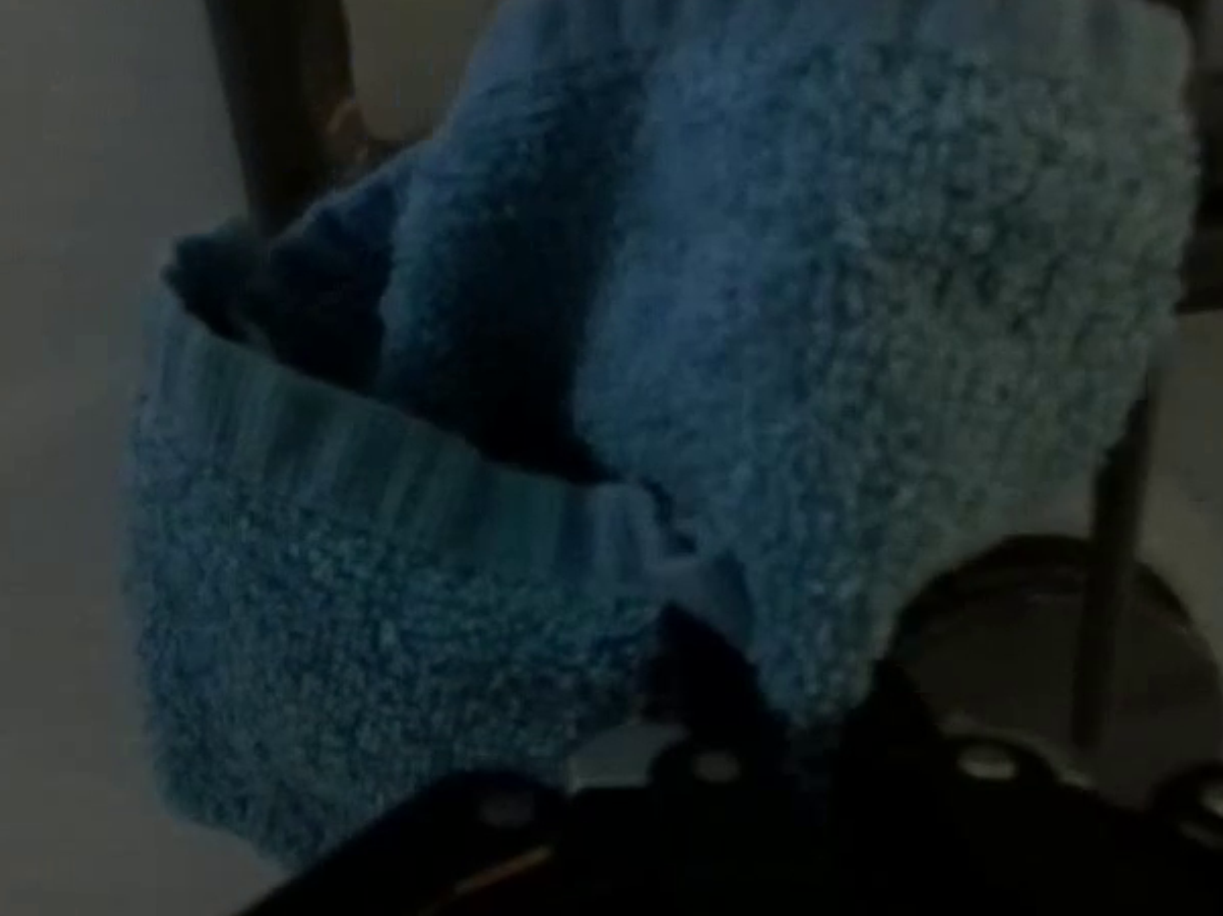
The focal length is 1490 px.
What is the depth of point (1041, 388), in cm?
12.9
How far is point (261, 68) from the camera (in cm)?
21.8
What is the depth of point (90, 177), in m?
0.235
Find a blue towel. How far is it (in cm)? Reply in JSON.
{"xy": [718, 328], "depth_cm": 13.0}
